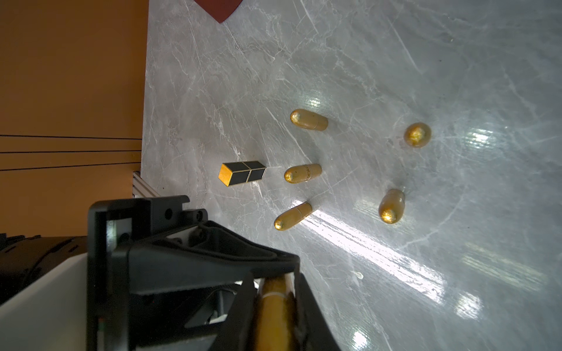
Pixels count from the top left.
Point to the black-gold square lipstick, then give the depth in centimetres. (243, 173), 27.8 centimetres
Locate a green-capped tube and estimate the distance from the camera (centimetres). I'd need a view that shows the green-capped tube, and this one doesn't.
